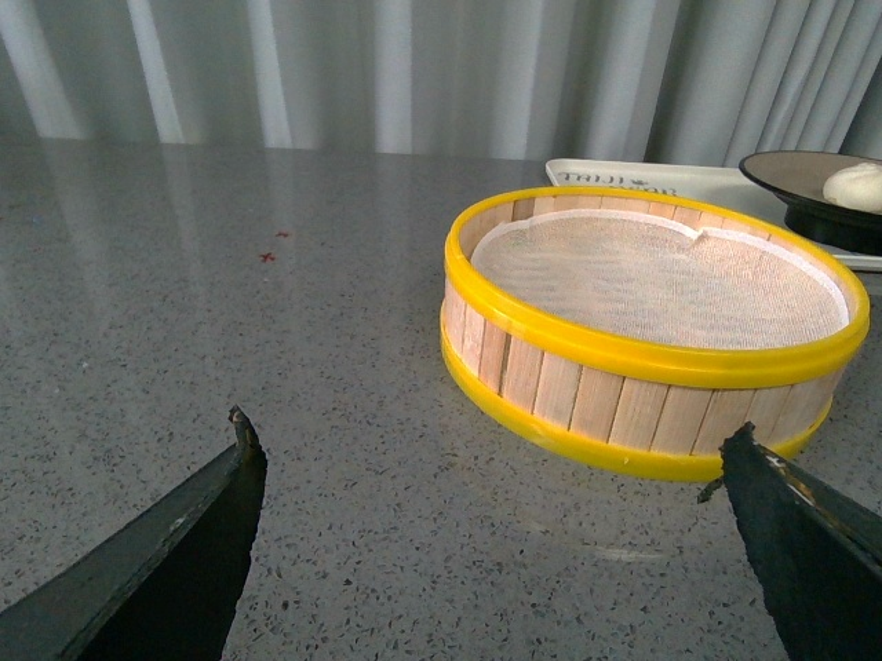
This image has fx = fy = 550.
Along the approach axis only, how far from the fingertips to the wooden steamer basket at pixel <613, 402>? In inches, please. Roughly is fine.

Approx. 4 in.

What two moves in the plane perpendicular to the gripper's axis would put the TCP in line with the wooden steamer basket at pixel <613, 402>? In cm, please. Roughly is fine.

Move the gripper 6 cm to the right and 7 cm down.

